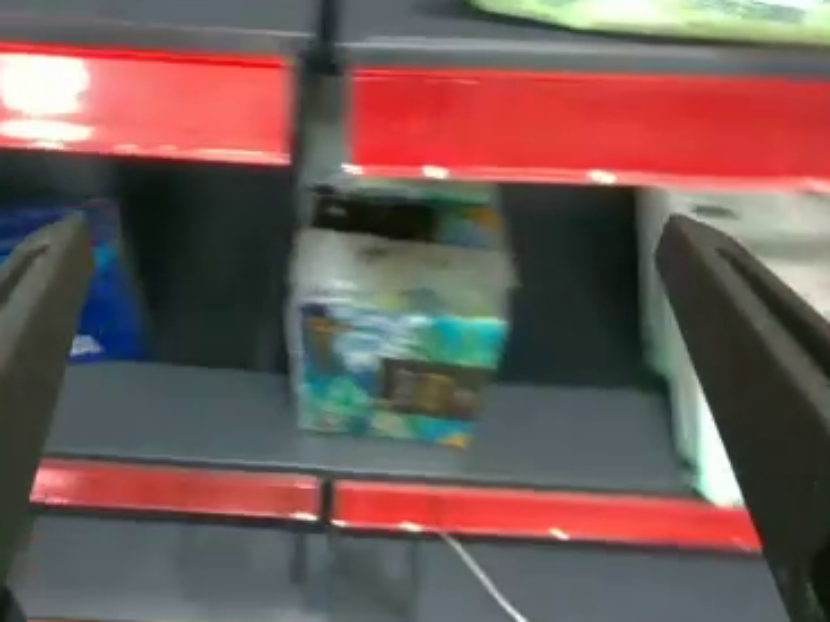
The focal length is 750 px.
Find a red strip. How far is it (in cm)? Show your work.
Pixel: (514, 127)
Edges: (695, 184), (698, 75)
Size in pixels = sqrt((698 - 695)^2 + (184 - 75)^2) = 109 px
True size ≈ 4.0 cm
Distance from the camera = focal length * true size / size in pixels = 750 * 4.0 / 109 = 27.5 cm
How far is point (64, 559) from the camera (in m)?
0.937
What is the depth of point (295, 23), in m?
0.277
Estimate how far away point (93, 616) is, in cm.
90.0
